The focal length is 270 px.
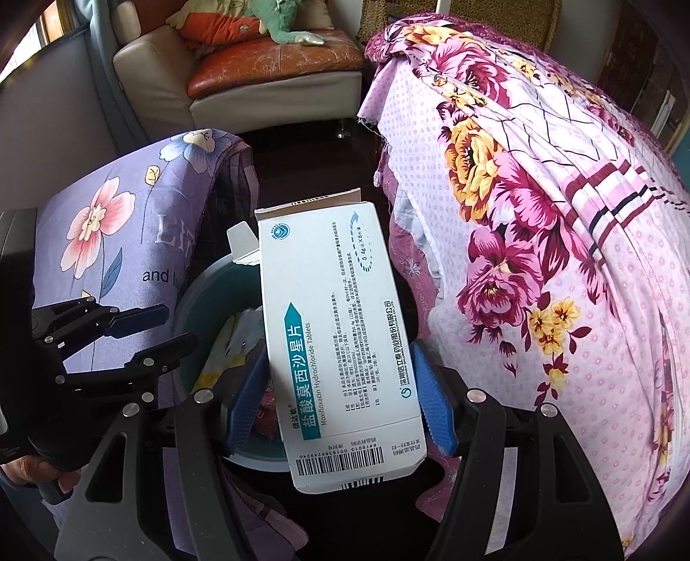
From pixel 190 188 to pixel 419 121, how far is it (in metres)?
0.326

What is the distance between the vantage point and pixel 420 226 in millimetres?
429

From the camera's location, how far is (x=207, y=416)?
0.212 ft

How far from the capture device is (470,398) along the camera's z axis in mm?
71

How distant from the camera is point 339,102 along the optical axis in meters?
0.837

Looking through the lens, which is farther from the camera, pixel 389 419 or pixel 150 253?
pixel 150 253

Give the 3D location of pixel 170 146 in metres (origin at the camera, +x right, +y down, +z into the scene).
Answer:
(-0.260, -0.200, 0.305)

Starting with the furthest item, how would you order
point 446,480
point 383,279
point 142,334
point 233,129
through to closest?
point 233,129
point 446,480
point 142,334
point 383,279

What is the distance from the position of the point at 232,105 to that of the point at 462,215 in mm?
892

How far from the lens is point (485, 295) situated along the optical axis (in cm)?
23.6

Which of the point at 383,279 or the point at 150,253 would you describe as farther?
the point at 150,253

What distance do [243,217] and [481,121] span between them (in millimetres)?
480

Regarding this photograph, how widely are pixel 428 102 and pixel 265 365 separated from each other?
1.228 ft

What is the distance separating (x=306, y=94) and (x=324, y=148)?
27.5cm

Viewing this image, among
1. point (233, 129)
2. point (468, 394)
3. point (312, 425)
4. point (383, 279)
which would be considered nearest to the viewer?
point (468, 394)

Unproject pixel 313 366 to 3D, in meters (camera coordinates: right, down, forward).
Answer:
(-0.011, 0.036, 0.104)

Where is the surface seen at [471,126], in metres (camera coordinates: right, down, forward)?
(0.149, -0.173, 0.242)

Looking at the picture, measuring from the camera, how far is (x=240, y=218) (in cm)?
52.9

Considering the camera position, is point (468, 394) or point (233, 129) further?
point (233, 129)

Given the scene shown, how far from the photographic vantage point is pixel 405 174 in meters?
0.393

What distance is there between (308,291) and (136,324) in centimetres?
15.1

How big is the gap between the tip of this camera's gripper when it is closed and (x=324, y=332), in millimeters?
26

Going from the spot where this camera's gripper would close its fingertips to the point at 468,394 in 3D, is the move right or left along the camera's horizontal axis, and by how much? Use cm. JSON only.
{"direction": "right", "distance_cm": 4.0}

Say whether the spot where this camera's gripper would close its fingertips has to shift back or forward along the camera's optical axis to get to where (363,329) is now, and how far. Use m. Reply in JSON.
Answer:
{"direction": "back", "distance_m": 0.020}

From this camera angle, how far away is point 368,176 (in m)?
0.949

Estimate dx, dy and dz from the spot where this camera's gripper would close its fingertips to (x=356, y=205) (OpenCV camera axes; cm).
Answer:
(0.7, -7.3, 0.2)

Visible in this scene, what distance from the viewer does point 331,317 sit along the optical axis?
0.111 metres
